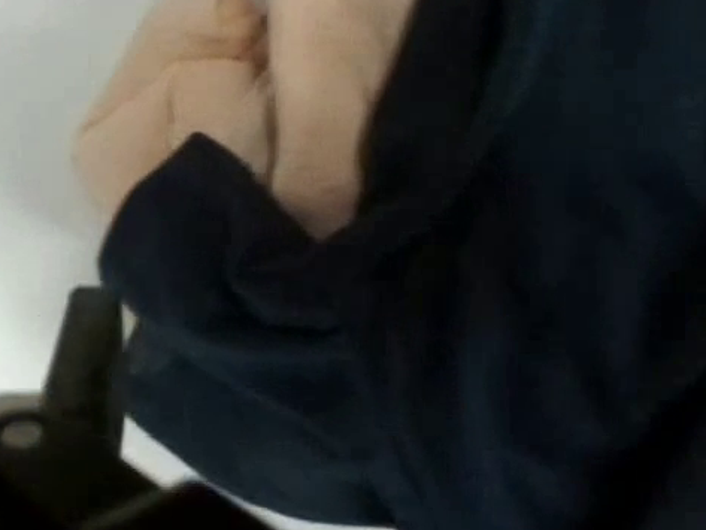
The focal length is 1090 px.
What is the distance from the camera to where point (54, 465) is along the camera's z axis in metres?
0.104

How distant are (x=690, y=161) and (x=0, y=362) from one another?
254 millimetres

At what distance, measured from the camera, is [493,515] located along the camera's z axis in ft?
0.611

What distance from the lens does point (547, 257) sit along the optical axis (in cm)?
18.3

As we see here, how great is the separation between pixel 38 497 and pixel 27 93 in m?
0.241

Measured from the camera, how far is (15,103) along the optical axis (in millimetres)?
319

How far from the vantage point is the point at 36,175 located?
33.0cm

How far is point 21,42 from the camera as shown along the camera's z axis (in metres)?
0.311

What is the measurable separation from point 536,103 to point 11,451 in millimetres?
108

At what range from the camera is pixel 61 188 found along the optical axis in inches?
13.07

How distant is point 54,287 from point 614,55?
22.3cm

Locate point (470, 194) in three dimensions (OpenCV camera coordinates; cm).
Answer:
(1.9, -1.2, 18.7)

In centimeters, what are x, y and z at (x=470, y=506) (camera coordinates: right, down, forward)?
(1.9, 4.0, 18.6)

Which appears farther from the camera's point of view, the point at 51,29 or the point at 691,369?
the point at 51,29

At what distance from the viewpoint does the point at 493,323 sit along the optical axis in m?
0.182

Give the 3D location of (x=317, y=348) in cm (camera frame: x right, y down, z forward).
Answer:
(-0.7, 1.4, 19.1)

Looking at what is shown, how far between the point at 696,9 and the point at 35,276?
0.777 feet

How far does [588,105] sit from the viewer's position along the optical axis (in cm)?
18.0
